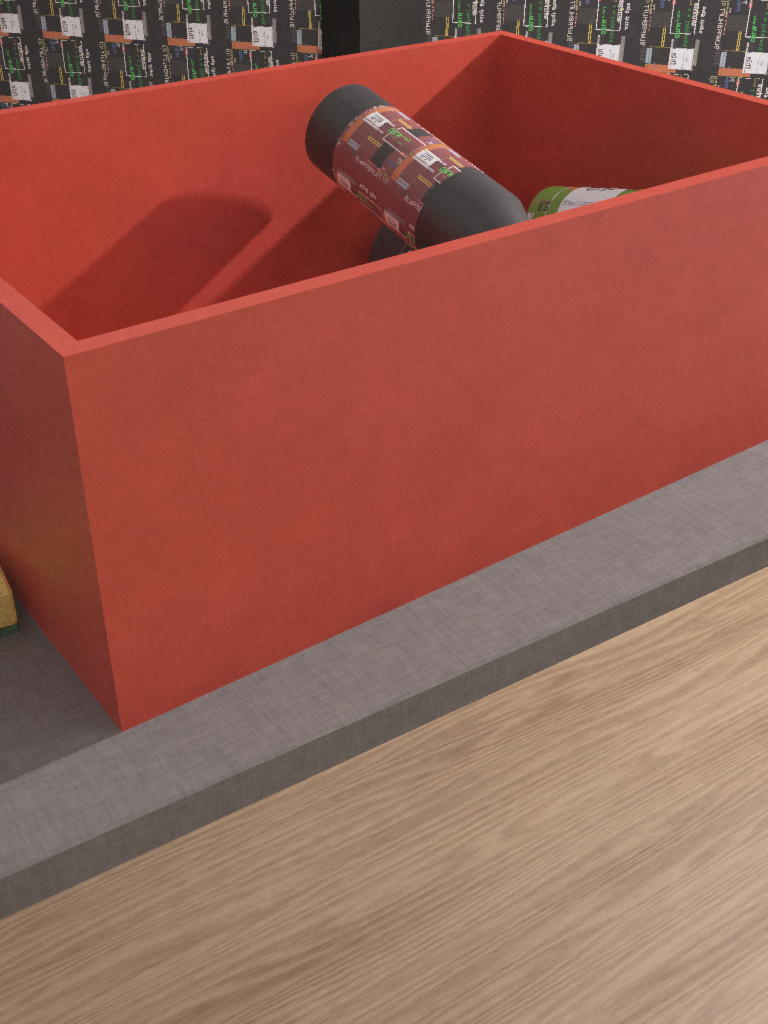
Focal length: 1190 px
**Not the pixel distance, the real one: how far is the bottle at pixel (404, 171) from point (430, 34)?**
116.5 inches

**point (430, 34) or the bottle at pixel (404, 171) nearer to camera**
the bottle at pixel (404, 171)

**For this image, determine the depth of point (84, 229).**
35.9 inches

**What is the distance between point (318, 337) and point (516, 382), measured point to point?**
6.0 inches

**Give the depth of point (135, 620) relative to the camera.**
23.7 inches

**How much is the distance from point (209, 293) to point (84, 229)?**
5.1 inches

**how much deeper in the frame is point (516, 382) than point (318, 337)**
4.1 inches

